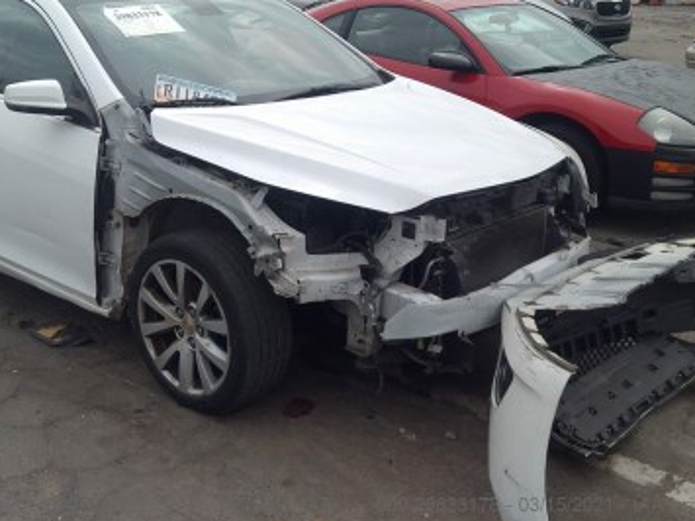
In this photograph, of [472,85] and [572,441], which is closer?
[572,441]

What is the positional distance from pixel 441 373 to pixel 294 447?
886 mm

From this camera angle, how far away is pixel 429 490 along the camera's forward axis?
3.35 meters

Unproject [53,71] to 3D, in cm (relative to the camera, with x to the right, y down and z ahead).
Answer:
(-133, -85, 412)

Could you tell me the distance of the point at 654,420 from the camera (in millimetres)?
3845

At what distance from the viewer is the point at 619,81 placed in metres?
6.34

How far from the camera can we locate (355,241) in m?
3.48

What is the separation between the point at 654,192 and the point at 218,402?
3405mm

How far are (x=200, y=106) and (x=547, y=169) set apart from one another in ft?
4.94

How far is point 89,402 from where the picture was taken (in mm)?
3992

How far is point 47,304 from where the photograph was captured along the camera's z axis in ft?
16.5

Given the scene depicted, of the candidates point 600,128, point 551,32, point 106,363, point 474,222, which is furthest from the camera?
point 551,32

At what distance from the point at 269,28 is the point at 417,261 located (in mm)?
1874

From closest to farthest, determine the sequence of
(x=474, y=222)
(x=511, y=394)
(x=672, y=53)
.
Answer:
1. (x=511, y=394)
2. (x=474, y=222)
3. (x=672, y=53)

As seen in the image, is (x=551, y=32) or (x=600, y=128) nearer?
(x=600, y=128)

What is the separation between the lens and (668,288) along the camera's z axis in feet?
13.2

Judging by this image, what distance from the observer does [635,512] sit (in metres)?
3.22

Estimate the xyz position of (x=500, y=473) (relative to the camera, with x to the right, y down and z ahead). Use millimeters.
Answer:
(497, 690, 2928)

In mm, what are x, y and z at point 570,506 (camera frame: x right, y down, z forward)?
(807, 888, 3249)

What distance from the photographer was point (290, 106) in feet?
13.1

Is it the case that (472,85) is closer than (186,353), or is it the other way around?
(186,353)

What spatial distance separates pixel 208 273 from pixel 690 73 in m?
4.77

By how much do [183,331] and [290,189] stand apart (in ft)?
2.87
